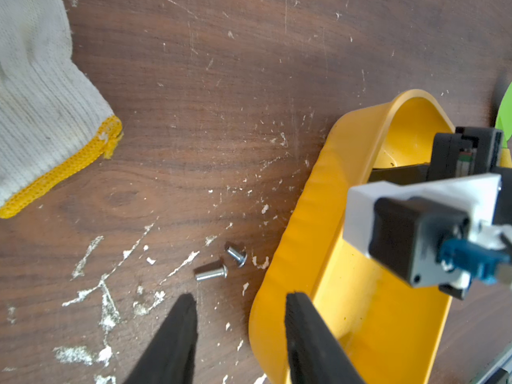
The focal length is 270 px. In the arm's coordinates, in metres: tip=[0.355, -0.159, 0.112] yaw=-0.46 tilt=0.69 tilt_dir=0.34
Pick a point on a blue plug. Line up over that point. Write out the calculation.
Blue plug: pixel (475, 259)
Going straight down, the gripper lands at: (164, 236)
Error right in the image ≈ 0.064 m
Error up in the image ≈ 0.019 m, after correcting for the viewing angle (in raw pixels, the point is below the landing spot)
Image right, in the arm's axes = (cos(yaw), sin(yaw)) = (cos(-0.46), sin(-0.46)) = (0.896, -0.444)
Image up, in the arm's axes = (-sin(yaw), cos(yaw)) = (0.444, 0.896)
Move = error right × image right + error up × image up = 0.064 × (0.896, -0.444) + 0.019 × (0.444, 0.896) = (0.066, -0.011) m
New position = tip + move = (0.355, -0.159) + (0.066, -0.011) = (0.421, -0.170) m
Length of the move = √(0.066² + (-0.011)²) = 0.067 m
Lined up before the move (within 0.02 m)? 0.067 ≥ 0.02, so no
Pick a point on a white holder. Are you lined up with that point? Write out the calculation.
White holder: pixel (403, 192)
Going straight down, the gripper lands at: (164, 236)
Error right in the image ≈ 0.075 m
Error up in the image ≈ 0.035 m
Image right, in the arm's axes = (cos(yaw), sin(yaw)) = (cos(-0.46), sin(-0.46)) = (0.896, -0.444)
Image up, in the arm's axes = (-sin(yaw), cos(yaw)) = (0.444, 0.896)
Move = error right × image right + error up × image up = 0.075 × (0.896, -0.444) + 0.035 × (0.444, 0.896) = (0.083, -0.002) m
New position = tip + move = (0.355, -0.159) + (0.083, -0.002) = (0.438, -0.161) m
Length of the move = √(0.083² + (-0.002)²) = 0.083 m
Lined up (within 0.02 m)? 0.083 ≥ 0.02, so no
